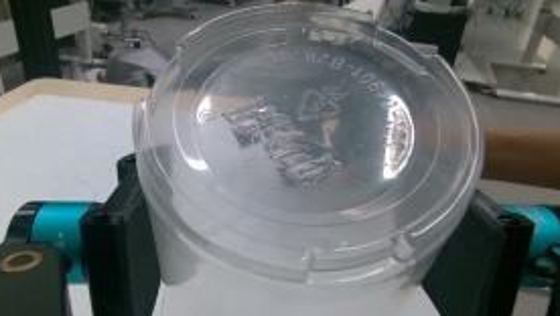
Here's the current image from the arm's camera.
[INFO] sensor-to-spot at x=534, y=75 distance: 3298 mm
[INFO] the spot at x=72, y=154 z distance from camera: 447 mm
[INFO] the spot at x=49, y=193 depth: 382 mm
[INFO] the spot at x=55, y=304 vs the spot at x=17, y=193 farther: The spot at x=17, y=193
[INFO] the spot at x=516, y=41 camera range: 3740 mm
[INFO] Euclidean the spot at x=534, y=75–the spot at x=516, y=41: 575 mm
